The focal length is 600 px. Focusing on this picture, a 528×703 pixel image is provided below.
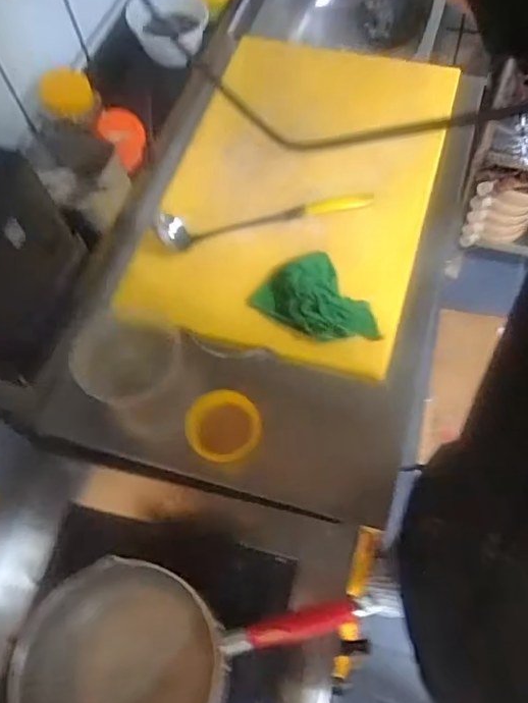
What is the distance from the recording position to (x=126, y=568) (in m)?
0.647

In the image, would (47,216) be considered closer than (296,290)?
Yes

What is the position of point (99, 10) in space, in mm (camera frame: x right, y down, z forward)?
(-270, -561, 987)

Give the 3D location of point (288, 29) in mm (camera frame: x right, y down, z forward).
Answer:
(59, -749, 1375)

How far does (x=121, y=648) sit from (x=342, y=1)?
1334mm

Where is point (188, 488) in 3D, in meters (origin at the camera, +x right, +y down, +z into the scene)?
(-0.093, 0.169, 0.744)

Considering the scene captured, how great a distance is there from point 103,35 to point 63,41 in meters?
0.055

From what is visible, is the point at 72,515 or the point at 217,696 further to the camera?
the point at 72,515

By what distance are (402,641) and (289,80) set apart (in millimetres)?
1169

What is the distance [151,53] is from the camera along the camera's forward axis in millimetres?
850

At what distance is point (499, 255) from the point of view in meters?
1.573

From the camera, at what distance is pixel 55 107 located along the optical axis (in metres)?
0.725

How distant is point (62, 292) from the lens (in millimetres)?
675

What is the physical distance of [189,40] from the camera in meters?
0.855

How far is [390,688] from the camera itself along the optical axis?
129.6 centimetres

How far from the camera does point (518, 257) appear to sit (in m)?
1.571

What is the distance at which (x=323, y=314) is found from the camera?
2.632ft

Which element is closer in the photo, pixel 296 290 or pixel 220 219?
pixel 296 290

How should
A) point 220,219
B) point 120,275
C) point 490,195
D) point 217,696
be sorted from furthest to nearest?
point 490,195
point 220,219
point 120,275
point 217,696

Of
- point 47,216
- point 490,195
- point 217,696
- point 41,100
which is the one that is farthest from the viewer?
point 490,195

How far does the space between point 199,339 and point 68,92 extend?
0.346 meters

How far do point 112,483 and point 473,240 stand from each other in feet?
3.738

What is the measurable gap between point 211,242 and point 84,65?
295 millimetres
